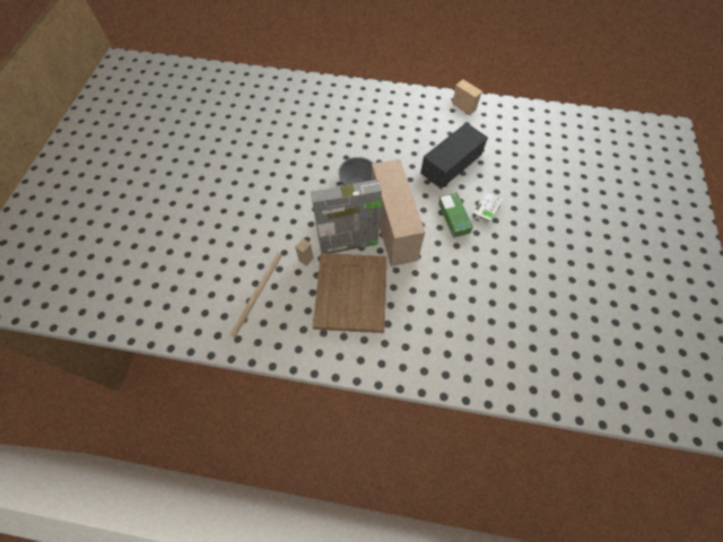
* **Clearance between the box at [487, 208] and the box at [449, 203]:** 23mm
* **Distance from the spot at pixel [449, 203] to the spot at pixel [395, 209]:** 215mm
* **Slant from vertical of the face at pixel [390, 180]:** 90 deg
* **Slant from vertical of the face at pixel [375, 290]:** 90 deg
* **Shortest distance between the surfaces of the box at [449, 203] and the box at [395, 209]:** 108mm
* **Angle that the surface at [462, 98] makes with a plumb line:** 0 deg
